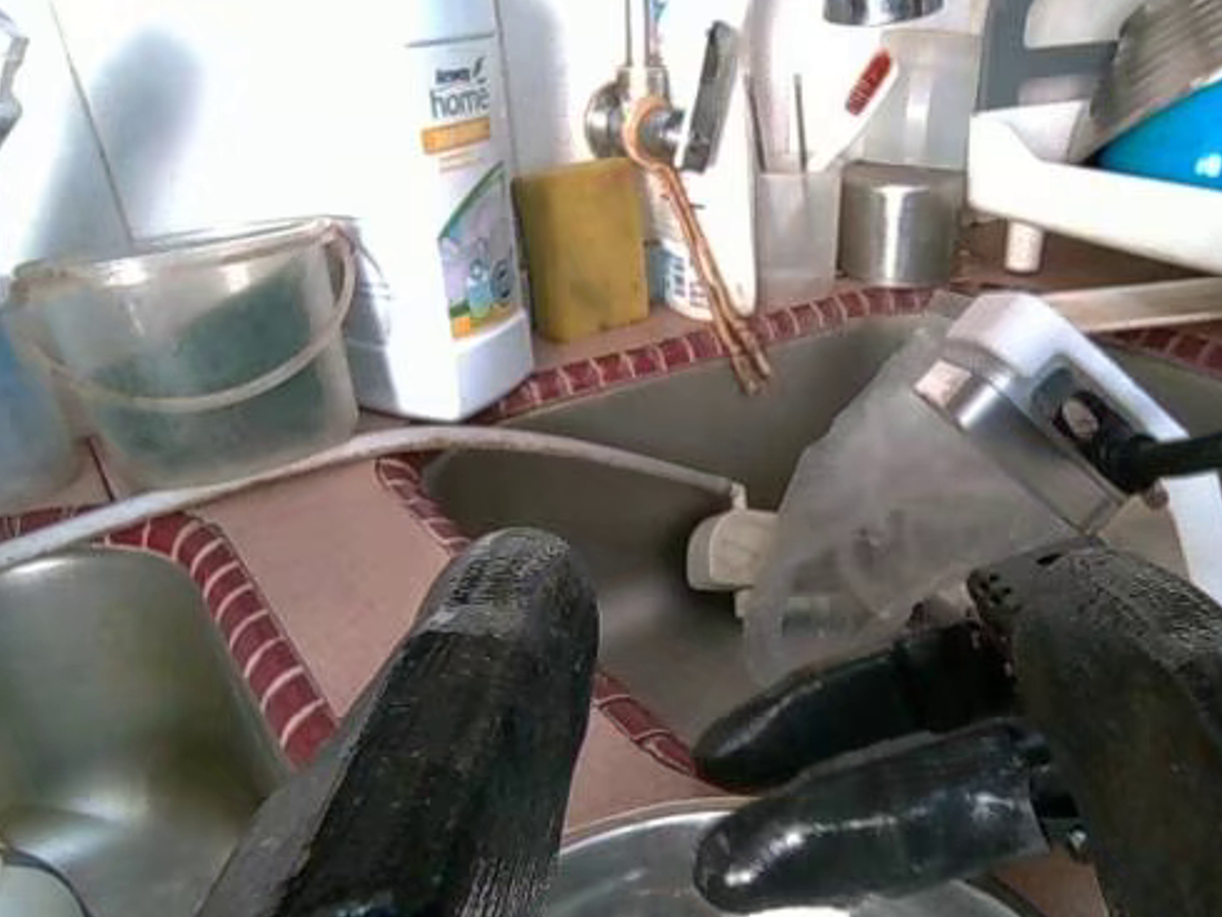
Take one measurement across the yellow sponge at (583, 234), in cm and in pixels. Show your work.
True size ~ 8.9 cm
Edges: (573, 166), (597, 330)
Size in pixels = sqrt((597 - 573)**2 + (330 - 166)**2) = 166 px
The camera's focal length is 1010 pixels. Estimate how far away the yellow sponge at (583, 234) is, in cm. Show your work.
Distance from the camera = focal length * true size / size in pixels = 1010 * 8.9 / 166 = 54.2 cm
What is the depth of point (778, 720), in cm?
24.4
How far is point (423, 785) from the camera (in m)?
0.06
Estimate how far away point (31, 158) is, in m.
0.42
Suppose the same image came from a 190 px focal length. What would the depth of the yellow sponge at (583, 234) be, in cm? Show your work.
Distance from the camera = focal length * true size / size in pixels = 190 * 8.9 / 166 = 10.2 cm
